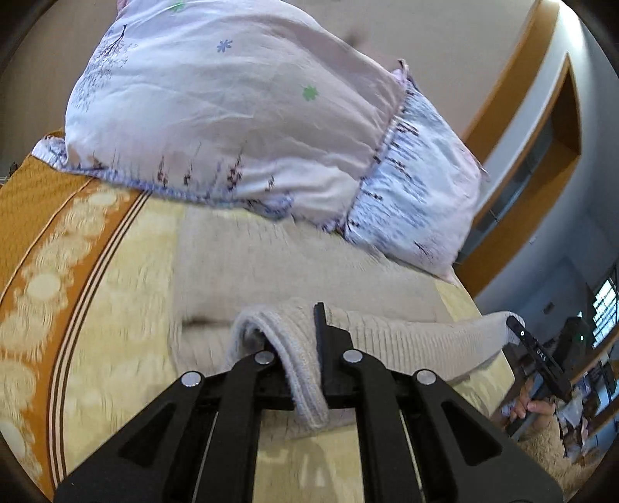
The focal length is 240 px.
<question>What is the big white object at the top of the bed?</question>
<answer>A pillow.</answer>
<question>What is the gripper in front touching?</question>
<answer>It is touching a beige knitted garment.</answer>
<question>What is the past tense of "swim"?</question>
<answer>The past tense of "swim" is "swam".</answer>
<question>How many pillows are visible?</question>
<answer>There are two pillows visible.</answer>
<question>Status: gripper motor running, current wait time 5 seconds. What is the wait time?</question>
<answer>The wait time is 5 seconds.</answer>
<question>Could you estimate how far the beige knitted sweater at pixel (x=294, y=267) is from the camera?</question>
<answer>314 mm</answer>
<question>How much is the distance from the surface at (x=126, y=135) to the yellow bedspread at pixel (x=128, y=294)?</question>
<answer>198 mm</answer>
